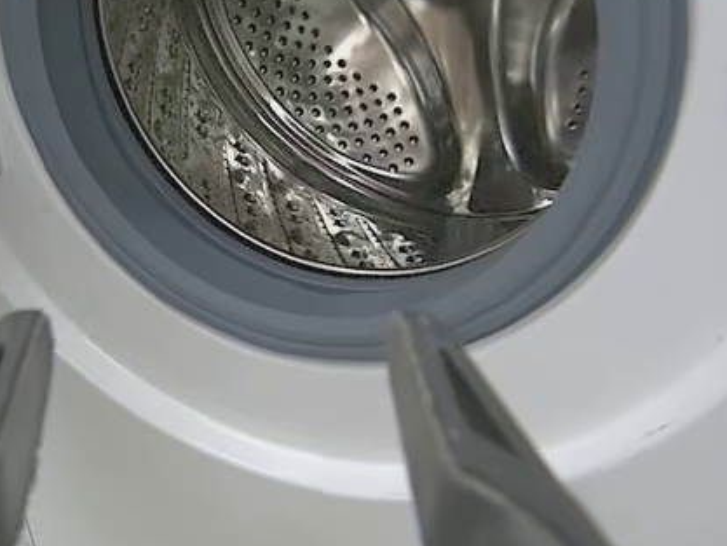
1. Could you estimate how far the surface at (335, 79) is from the camera? I need it in cm.
82
2. Looking at this photo, is the surface at (260, 496) or the surface at (300, 232) farther from where the picture was taken?
surface at (300, 232)
3. Where along the depth axis is the surface at (9, 273), counting from the camera? I need it in cm.
53
4. Looking at this photo, what's the depth of the surface at (494, 138)? I need it in cm.
80
5. the depth at the surface at (468, 325)? I need it in cm.
45
6. distance from camera to the surface at (82, 20)? I need it in cm.
48
